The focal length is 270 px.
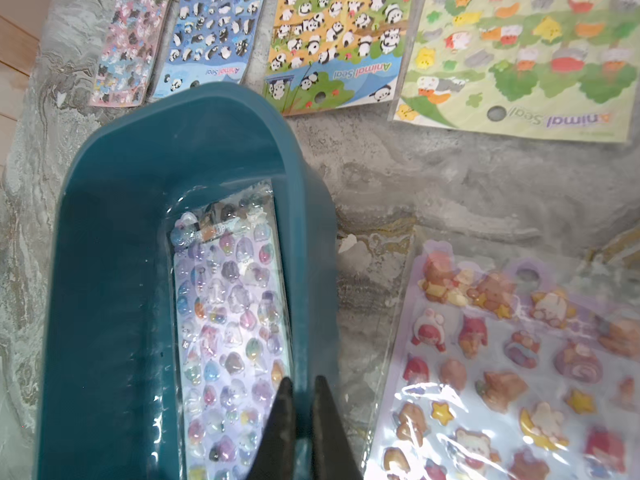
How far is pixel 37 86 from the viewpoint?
1.099 feet

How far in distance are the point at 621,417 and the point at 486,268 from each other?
0.068 meters

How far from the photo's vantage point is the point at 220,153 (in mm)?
155

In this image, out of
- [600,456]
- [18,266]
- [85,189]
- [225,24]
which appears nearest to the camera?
[600,456]

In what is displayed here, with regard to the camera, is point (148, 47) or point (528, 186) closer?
point (528, 186)

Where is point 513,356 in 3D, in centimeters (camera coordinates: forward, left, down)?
(12.8, -8.7, 4.9)

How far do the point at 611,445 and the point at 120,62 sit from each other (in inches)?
16.91

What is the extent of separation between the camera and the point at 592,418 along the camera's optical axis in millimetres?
117

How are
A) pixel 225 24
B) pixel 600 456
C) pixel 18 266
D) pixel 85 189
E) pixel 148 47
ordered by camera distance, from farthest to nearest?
pixel 18 266, pixel 148 47, pixel 225 24, pixel 85 189, pixel 600 456

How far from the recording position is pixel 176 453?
169 millimetres

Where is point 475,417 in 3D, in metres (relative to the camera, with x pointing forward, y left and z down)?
(0.131, -0.071, 0.077)

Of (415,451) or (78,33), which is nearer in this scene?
(415,451)

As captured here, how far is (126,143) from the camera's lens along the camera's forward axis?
142 mm

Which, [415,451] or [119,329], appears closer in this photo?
[415,451]

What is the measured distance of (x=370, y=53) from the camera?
16.7cm

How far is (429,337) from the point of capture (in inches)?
5.54

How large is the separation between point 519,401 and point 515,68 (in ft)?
0.481

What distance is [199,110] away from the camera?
120mm

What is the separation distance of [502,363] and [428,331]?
1.28 inches

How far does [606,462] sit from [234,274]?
184mm

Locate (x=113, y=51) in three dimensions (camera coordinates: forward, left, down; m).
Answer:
(0.275, 0.217, -0.185)

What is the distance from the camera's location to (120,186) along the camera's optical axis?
0.162 meters

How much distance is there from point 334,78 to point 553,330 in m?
0.170
